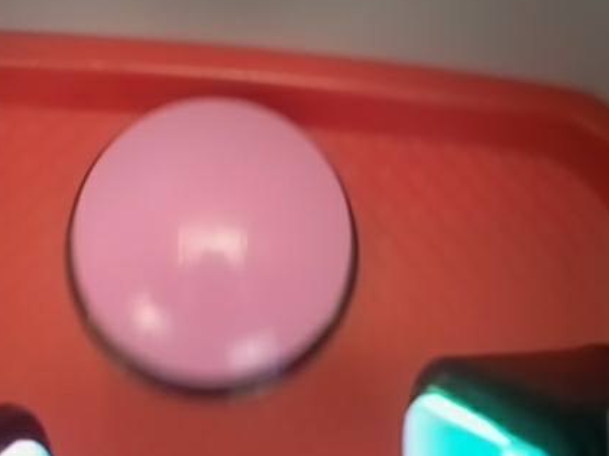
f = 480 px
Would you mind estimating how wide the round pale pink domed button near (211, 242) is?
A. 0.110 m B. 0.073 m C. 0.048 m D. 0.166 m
B
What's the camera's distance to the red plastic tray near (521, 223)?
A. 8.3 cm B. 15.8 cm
B
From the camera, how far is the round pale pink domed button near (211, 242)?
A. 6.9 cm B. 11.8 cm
B
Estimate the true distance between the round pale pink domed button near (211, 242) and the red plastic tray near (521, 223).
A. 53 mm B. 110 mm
B
